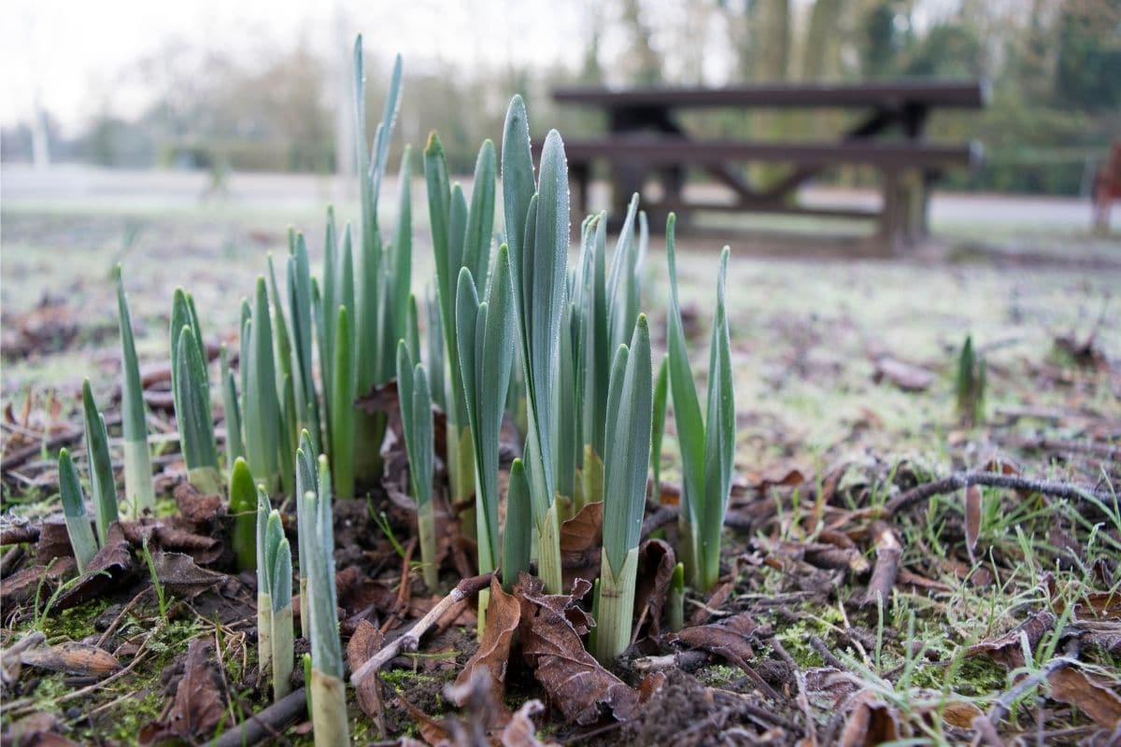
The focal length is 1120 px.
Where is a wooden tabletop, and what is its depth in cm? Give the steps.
Location: (788, 96)
Edge pixels: (553, 96), (986, 93)
Span in the image = sqrt((986 - 553)**2 + (96 - 93)**2) = 433 px
Physical span ~ 177.9 cm
Depth = focal length * physical span / span in the image = 1120 * 177.9 / 433 = 460.2 cm
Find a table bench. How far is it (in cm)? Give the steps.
Location: (724, 162)
Edge pixels: (566, 147), (980, 147)
Span in the image = 980 - 566 = 414 px
Physical span ~ 172.1 cm
Depth = focal length * physical span / span in the image = 1120 * 172.1 / 414 = 465.6 cm
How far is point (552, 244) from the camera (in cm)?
89.4
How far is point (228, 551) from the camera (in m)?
1.069
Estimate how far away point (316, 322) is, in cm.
113.4
